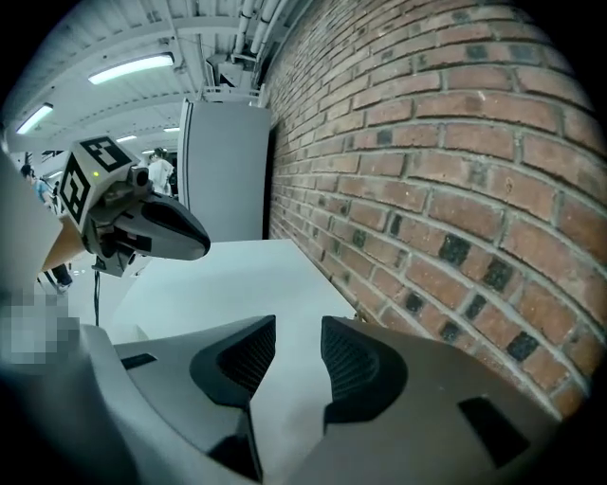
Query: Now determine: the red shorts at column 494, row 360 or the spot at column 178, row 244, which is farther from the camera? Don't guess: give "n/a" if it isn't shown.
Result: n/a
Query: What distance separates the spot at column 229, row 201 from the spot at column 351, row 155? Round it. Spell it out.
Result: seventy-nine centimetres
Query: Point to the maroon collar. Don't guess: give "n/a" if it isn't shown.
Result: n/a
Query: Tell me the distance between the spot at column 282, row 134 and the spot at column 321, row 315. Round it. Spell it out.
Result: ninety-eight centimetres
